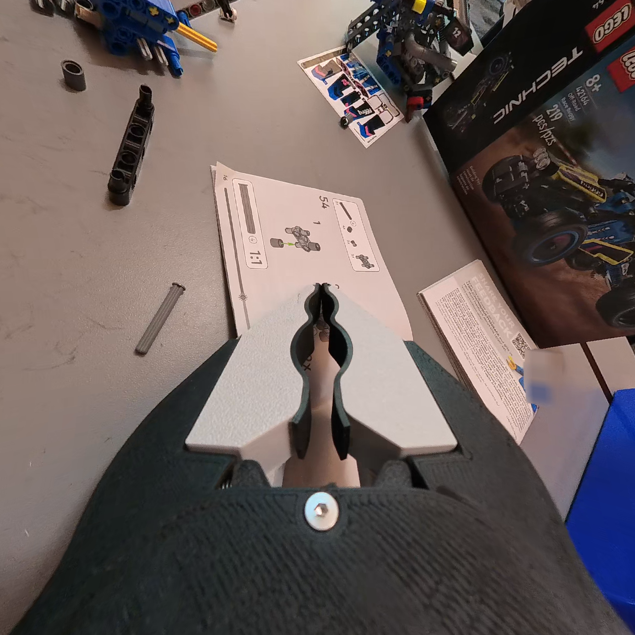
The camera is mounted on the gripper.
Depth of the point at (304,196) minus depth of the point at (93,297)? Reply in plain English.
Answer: Behind the point at (93,297), at a greater camera distance, sits the point at (304,196), by 6.6 centimeters.
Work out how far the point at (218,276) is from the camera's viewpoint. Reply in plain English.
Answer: From where the picture was taken, the point at (218,276) is about 13.8 centimeters away.
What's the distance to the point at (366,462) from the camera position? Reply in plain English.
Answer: The point at (366,462) appears at a camera distance of 7.6 centimeters.
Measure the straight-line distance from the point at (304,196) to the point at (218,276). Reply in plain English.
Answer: In the real scene, the point at (304,196) and the point at (218,276) are separated by 8.0 centimeters, point to point.
